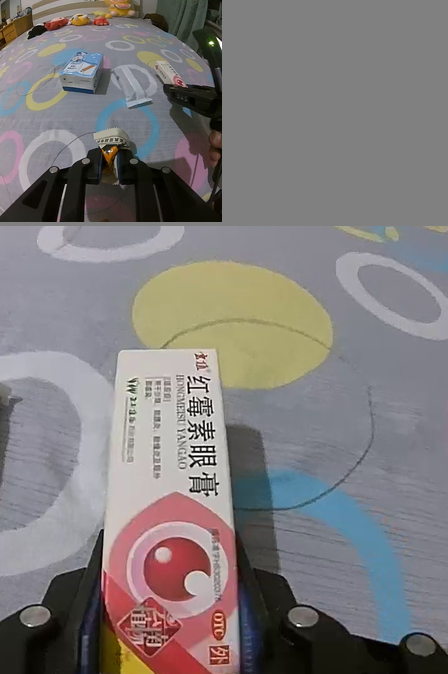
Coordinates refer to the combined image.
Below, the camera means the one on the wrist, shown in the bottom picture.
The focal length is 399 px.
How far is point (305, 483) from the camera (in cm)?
15.1
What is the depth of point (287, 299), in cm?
21.9
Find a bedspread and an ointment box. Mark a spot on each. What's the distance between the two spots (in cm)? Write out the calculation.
Bedspread: pixel (364, 433), depth ≈ 16.7 cm
Ointment box: pixel (171, 498), depth ≈ 10.0 cm
Offset in the image plane ≈ 9.1 cm
Depth offset = 16.7 - 10.0 = 6.7 cm
Distance = sqrt(offset in the image plane^2 + depth offset^2) = sqrt(9.1^2 + 6.7^2) = 11.3 cm
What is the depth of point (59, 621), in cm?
7.9
